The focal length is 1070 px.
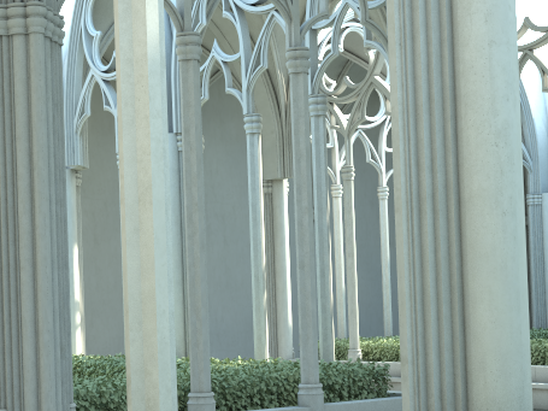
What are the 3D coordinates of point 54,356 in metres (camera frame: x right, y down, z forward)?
(-1.77, 1.21, 8.47)

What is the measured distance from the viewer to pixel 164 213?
3973 mm

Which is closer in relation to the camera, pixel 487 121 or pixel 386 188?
pixel 487 121

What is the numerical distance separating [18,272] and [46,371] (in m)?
0.83

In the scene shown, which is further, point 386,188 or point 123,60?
point 386,188

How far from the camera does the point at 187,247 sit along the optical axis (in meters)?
9.64

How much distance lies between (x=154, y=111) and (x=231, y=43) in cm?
1694

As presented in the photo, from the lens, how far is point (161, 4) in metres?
4.15

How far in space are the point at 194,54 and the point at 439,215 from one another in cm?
537

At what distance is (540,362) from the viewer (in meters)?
16.6

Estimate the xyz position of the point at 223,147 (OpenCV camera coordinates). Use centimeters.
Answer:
(-122, -137, 2567)

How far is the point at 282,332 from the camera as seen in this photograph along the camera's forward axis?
2057cm

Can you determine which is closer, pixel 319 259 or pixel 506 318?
pixel 506 318

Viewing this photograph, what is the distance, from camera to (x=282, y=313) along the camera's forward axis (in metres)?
20.6

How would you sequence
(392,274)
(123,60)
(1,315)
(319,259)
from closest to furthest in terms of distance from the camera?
(123,60) → (1,315) → (319,259) → (392,274)

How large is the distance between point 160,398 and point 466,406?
5.08 ft

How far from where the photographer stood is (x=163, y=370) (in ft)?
12.8

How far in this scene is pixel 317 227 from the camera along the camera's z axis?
1279 cm

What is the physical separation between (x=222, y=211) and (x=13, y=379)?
17182mm

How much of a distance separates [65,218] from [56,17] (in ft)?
5.48

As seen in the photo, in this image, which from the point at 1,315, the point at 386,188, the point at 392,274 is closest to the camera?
the point at 1,315

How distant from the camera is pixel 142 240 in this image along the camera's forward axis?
13.0 ft

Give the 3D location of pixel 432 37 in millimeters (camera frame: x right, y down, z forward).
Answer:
(694, -733, 4901)
